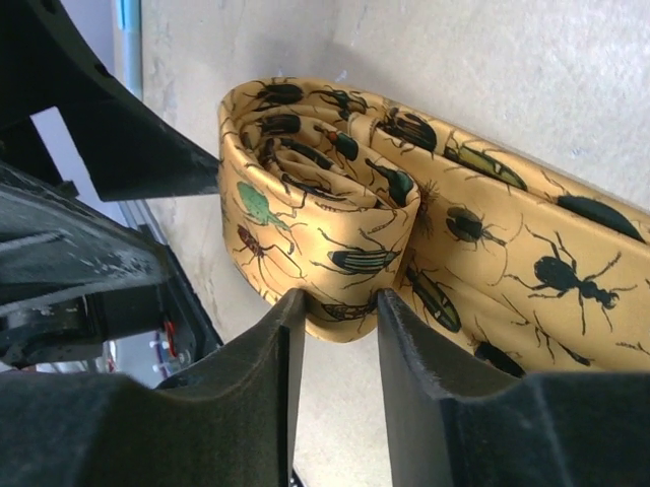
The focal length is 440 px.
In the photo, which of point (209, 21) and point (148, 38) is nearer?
point (209, 21)

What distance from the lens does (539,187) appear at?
0.381 ft

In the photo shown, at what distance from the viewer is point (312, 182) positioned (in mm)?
142

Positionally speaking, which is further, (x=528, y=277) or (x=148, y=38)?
(x=148, y=38)

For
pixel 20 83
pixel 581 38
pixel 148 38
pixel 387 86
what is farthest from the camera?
pixel 148 38

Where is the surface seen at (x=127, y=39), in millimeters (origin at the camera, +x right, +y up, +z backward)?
(-191, 198, -436)

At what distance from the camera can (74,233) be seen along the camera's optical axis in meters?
0.149

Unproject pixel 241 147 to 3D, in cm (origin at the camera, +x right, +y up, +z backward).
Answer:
(-2.6, 3.0, -14.0)

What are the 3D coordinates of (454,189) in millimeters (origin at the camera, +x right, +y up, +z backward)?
(39, 16, -131)

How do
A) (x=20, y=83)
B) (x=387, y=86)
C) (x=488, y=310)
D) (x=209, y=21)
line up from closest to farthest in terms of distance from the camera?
1. (x=488, y=310)
2. (x=387, y=86)
3. (x=20, y=83)
4. (x=209, y=21)

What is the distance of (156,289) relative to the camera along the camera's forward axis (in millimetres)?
443

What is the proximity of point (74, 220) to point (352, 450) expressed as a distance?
0.556ft

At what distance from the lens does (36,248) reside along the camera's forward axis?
153 millimetres

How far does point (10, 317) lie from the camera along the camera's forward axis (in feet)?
1.194

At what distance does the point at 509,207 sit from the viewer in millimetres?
119

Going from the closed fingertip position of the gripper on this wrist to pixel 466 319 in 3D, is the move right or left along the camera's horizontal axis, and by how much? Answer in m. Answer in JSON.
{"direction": "right", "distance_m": 0.039}

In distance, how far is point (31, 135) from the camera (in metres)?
0.214

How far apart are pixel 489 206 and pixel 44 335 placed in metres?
0.379

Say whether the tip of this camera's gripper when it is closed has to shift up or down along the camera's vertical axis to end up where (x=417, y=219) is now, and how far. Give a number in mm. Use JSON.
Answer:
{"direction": "up", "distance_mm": 26}

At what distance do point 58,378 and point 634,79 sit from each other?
0.123m

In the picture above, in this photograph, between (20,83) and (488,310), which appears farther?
(20,83)

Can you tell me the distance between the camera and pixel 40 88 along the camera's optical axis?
0.678 feet

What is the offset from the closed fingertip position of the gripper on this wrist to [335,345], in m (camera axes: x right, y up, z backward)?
(0.000, -0.034, -0.075)

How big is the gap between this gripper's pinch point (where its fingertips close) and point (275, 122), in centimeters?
6.6

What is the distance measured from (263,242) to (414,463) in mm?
90

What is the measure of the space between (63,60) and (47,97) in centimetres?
2.1

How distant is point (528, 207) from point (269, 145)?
0.286 feet
